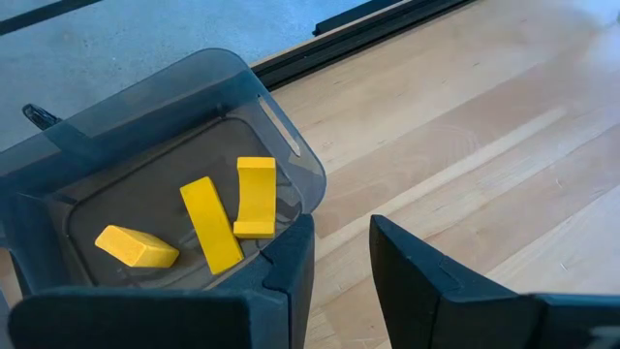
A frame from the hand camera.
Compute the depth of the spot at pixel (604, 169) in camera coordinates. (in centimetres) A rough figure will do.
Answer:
30 cm
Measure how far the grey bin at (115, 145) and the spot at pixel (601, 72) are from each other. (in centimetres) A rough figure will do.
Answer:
48 cm
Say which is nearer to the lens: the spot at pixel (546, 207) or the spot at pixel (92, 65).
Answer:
the spot at pixel (546, 207)
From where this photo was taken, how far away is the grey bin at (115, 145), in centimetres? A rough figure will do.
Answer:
26 cm
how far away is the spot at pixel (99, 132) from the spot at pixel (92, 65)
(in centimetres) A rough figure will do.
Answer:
128 cm
